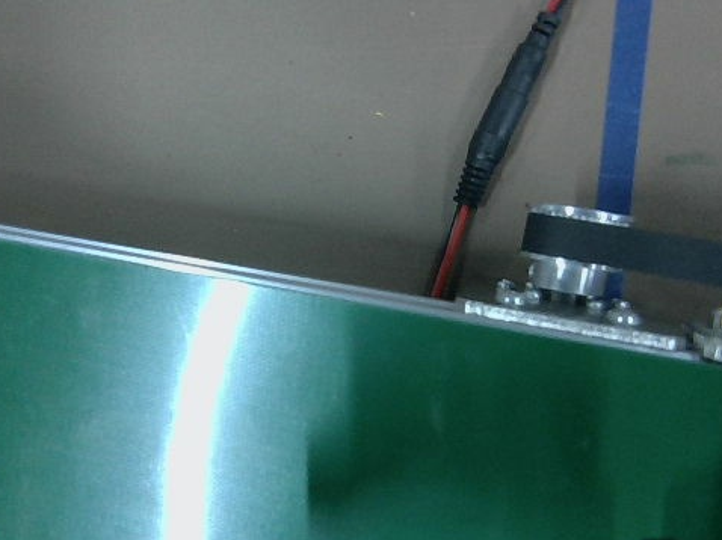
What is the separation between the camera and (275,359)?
0.166m

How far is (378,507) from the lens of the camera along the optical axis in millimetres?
163

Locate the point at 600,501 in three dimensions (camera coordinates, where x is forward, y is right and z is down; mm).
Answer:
(151, 53, 51)

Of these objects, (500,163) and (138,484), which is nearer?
(138,484)

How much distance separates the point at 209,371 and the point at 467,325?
6.4cm

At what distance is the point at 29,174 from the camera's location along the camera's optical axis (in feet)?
0.832

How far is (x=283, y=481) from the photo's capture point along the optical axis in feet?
0.550

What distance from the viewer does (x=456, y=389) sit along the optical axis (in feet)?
0.513

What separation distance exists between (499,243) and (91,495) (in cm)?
13.7

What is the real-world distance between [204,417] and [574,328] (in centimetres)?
9.0

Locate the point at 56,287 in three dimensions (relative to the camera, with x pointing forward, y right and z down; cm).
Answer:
(17.8, -7.7, 0.4)

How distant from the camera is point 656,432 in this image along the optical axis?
14.7 centimetres

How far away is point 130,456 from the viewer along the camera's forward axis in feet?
0.578

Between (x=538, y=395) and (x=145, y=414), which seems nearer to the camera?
(x=538, y=395)

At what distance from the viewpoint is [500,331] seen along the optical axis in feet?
0.499

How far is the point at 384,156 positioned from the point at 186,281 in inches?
3.33

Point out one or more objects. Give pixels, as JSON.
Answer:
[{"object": "red wire", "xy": [497, 124]}]

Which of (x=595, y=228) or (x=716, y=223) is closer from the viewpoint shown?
(x=595, y=228)
